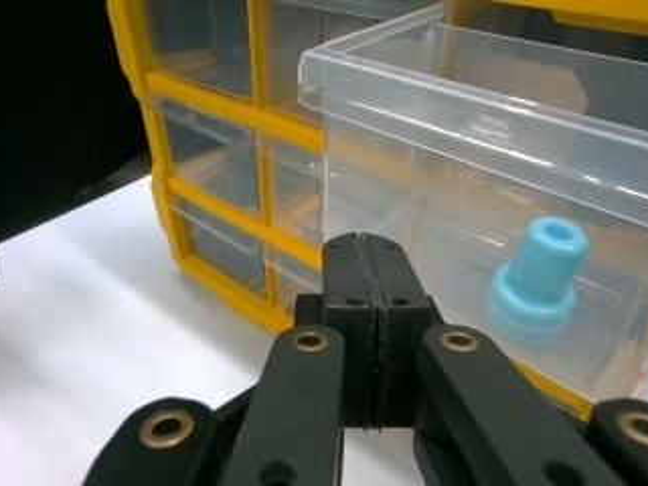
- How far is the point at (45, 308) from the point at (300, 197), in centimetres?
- I get 30.5 cm.
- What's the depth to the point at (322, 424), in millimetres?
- Approximately 56 mm.
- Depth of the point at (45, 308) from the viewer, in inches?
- The camera is 17.1 in from the point at (45, 308).
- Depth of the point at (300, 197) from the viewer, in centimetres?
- 31.2 cm or so.
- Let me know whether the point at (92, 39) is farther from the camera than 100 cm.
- yes
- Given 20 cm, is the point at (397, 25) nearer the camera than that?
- yes
